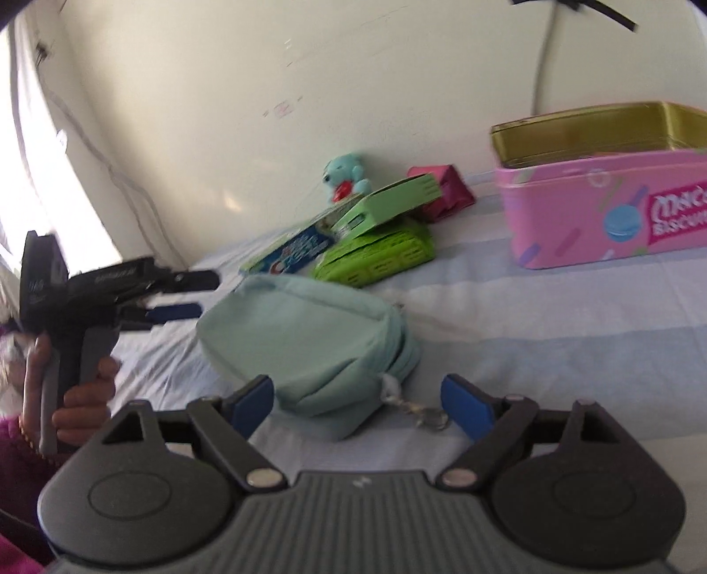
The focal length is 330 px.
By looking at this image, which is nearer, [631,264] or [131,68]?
[631,264]

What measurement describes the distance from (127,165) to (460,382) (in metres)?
0.994

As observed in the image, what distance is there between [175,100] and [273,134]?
0.276m

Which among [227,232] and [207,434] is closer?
[207,434]

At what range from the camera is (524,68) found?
33.0 cm

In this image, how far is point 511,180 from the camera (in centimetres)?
17.8

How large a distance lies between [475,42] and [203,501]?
526 millimetres

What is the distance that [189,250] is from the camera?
815mm

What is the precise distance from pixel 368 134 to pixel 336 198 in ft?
0.399

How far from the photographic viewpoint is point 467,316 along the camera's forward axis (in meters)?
0.199

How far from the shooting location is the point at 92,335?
182mm

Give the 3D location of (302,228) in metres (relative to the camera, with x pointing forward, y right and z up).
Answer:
(0.392, -0.074, 0.093)

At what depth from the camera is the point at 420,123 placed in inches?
17.44

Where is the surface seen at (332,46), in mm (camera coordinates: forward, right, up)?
(393, -47, 403)

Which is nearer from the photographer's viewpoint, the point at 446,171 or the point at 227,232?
the point at 446,171

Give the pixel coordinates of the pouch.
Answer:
(309, 336)

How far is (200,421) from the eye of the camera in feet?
0.246

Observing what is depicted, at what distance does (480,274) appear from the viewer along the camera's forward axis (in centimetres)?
22.9
